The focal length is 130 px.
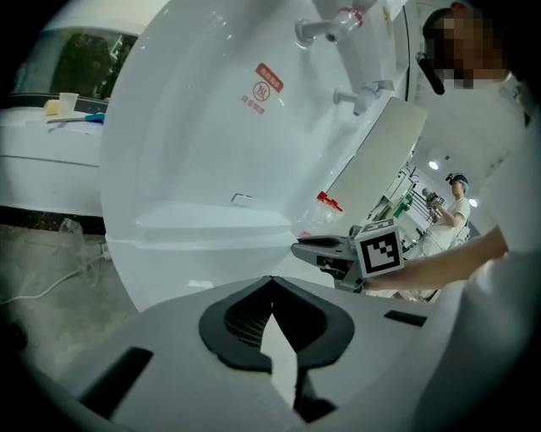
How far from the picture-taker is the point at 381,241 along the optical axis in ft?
0.461

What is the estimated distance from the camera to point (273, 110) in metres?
0.113

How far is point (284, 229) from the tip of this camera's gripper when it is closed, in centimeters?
14.7

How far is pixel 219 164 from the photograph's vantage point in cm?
12.3

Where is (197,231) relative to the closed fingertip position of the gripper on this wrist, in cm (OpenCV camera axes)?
(-8.2, -3.5, 1.0)

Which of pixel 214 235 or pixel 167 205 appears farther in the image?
pixel 214 235

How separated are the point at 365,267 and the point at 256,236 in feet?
0.569

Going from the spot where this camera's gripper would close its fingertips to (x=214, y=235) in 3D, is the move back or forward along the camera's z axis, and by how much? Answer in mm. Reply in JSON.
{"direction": "forward", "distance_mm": 30}

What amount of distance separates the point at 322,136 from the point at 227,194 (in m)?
0.173

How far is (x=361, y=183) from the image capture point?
38.21 inches

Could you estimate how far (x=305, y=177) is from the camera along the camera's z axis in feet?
0.743

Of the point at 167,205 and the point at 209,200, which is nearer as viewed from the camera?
the point at 167,205

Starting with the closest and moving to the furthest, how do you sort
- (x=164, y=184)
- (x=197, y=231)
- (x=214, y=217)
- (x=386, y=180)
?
(x=164, y=184)
(x=197, y=231)
(x=214, y=217)
(x=386, y=180)

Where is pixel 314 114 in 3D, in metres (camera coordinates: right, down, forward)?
(0.062, -0.137, 0.144)

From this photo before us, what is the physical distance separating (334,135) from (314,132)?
0.170ft

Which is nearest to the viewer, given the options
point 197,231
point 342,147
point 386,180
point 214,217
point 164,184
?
point 164,184

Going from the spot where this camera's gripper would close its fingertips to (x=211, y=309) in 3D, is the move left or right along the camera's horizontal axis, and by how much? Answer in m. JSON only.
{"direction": "left", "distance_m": 0.038}

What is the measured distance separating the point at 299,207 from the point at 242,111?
0.193m

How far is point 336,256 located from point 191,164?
233 millimetres

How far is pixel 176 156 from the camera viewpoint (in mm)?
90

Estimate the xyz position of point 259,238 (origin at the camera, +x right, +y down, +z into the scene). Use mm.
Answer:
(-16, 41, 210)

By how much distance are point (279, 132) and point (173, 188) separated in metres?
0.131

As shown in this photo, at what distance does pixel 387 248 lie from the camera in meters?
0.137

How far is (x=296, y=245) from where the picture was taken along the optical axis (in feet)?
0.804

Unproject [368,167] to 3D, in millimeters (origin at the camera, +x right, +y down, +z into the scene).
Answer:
(872, -415, 934)

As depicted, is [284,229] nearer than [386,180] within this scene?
Yes

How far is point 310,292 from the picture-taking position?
74 mm
